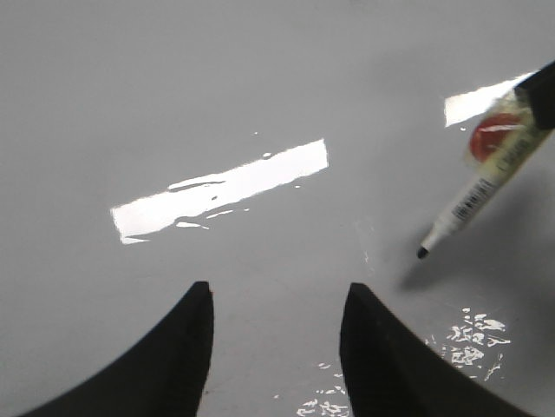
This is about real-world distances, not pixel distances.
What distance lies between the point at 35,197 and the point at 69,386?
0.100 m

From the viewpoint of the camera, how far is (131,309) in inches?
8.87

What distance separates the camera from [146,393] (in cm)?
6.5

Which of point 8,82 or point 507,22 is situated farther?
point 507,22

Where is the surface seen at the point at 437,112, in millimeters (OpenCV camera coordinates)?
(126, -62, 341)

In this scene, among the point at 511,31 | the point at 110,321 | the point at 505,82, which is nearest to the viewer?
the point at 110,321

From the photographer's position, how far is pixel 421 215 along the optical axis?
0.971ft

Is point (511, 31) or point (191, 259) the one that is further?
point (511, 31)

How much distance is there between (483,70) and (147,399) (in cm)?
39.3

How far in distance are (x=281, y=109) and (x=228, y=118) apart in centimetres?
4.0

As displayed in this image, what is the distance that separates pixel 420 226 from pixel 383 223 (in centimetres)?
2.7

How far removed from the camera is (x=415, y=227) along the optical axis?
0.953 ft

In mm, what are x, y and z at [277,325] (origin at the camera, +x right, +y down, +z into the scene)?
(-1, 75, 240)

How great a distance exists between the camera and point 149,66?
291 mm

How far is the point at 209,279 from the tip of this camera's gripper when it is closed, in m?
0.132

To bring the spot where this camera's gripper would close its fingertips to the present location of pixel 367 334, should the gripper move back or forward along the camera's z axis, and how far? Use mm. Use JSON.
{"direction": "back", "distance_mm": 25}

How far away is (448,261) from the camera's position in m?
0.285

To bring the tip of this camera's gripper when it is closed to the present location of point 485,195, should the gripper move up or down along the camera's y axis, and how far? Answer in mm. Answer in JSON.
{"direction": "up", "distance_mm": 31}

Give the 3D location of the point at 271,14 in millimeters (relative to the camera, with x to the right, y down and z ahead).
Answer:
(-5, -139, 338)

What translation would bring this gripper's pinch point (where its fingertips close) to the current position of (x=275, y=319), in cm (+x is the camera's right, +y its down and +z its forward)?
(-0.1, 3.9, 12.5)

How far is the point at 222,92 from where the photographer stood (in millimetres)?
297

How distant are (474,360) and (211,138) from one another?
21.3cm

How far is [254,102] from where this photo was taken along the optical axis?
0.300 meters

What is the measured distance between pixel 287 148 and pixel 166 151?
0.080 m

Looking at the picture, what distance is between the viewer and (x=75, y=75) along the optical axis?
0.900ft

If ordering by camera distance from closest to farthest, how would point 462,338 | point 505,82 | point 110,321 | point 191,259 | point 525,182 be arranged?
point 110,321 → point 191,259 → point 462,338 → point 525,182 → point 505,82

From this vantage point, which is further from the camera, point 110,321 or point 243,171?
point 243,171
